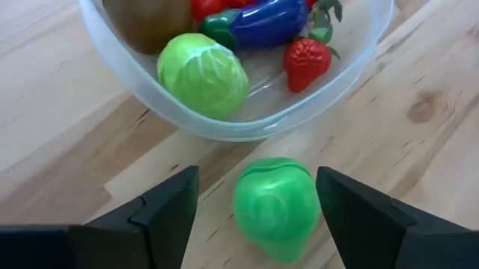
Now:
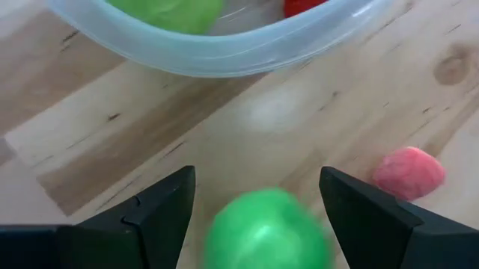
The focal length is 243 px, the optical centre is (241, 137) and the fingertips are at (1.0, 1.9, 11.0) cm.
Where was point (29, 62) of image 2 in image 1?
[117, 135]
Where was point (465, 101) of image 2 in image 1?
[436, 134]
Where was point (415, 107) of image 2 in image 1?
[396, 142]
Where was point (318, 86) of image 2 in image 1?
[318, 133]
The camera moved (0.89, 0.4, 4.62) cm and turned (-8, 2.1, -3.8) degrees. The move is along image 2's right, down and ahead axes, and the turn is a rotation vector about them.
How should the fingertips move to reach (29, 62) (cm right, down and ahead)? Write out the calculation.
Same point in image 1: (117, 135)
Lens distortion: small
With the camera's turn undone = (117, 135) rotated by (8, -2.1, 3.8) degrees = (105, 92)
Disparity in x = 105 - 29 = 76 px
Pixels from centre = 105 - 241 = -136 px
Depth = (focal length * move right - pixels from centre * move ahead) / disparity = (243 * 0.89 - (-136) * 4.62) / 76 = (216.27 - (-628.32)) / 76 = 844.59 / 76 = 11.1 cm
Right of the camera = (x - centre x) * depth / focal length = (29 - 241) * 11.1 / 243 = -9.7 cm
Down from the camera = (y - centre y) * depth / focal length = (62 - 137) * 11.1 / 243 = -3.4 cm
Offset = (right, down, depth) - fingertips = (-9.7, -3.4, 11.1) - (1.0, 1.9, 11.0) = (-10.7, -5.3, 0.1) cm
Between the fingers? no
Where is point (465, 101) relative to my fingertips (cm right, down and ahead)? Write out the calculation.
Same point in image 1: (436, 134)
Lens distortion: small
With the camera's turn undone = (436, 134) rotated by (8, -2.1, 3.8) degrees = (424, 113)
Disparity in x = 424 - 465 = -41 px
Pixels from centre = 424 - 241 = 183 px
Depth = (focal length * move right - pixels from centre * move ahead) / disparity = (243 * 0.89 - 183 * 4.62) / (-41) = (216.27 - 845.46) / (-41) = -629.19 / (-41) = 15.3 cm
Right of the camera ~ 14.3 cm
Down from the camera ~ -2.3 cm
Offset = (right, down, depth) - fingertips = (14.3, -2.3, 15.3) - (1.0, 1.9, 11.0) = (13.3, -4.2, 4.3) cm
Between the fingers? no
